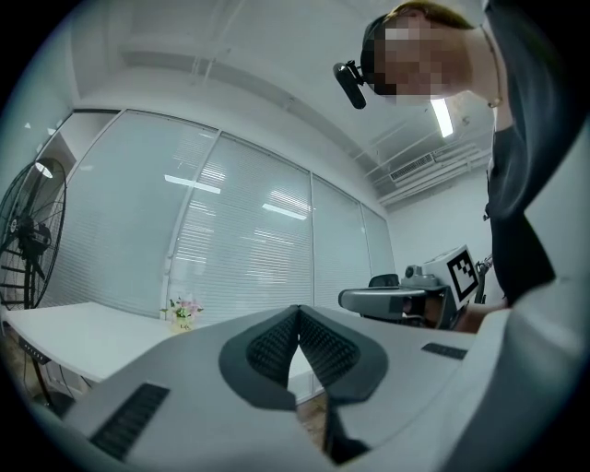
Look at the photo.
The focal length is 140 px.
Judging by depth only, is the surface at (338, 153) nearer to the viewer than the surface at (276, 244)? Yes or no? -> No
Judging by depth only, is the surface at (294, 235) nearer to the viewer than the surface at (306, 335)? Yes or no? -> No
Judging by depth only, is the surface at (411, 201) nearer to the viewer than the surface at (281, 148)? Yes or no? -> No
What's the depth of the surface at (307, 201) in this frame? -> Approx. 1.41 meters
